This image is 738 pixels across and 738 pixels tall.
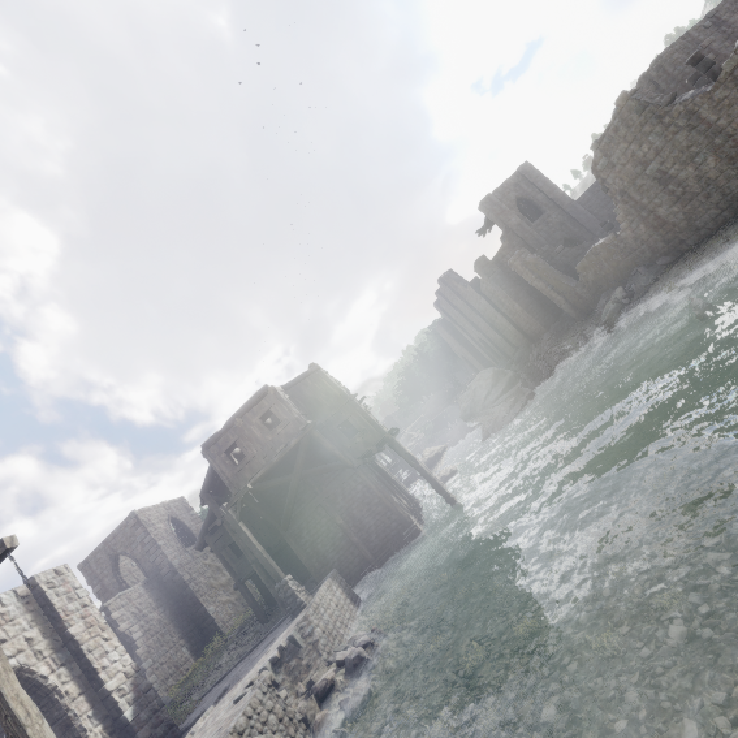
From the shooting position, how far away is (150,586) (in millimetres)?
27692

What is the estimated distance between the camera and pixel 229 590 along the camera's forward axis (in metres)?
31.3

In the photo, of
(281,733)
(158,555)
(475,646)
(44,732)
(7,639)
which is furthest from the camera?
(158,555)

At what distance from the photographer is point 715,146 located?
56.0 feet

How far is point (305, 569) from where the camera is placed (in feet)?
91.3

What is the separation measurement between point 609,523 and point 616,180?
20215mm

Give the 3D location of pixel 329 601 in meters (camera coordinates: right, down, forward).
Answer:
(-1.36, 8.07, 14.27)

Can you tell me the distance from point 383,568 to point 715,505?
15.4 metres

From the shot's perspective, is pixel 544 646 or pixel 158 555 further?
pixel 158 555

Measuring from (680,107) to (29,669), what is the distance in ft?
96.3

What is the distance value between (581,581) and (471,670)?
246 cm

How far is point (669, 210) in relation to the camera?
20.5 meters

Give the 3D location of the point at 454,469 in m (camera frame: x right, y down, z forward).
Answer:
(6.09, 7.16, 29.57)

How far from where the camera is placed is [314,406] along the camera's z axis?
22.5m

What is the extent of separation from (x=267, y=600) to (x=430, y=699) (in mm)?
20889

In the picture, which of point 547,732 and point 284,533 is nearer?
point 547,732

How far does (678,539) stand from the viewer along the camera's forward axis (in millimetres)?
6232

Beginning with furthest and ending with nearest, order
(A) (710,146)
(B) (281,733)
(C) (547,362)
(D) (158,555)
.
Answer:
(C) (547,362) → (D) (158,555) → (A) (710,146) → (B) (281,733)

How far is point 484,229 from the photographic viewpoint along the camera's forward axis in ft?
143

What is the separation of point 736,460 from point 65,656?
17.4 metres

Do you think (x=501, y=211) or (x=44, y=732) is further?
(x=501, y=211)

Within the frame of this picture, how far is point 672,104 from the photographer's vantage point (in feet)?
56.4

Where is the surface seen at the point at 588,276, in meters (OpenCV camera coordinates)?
(14.84, -6.21, 28.35)
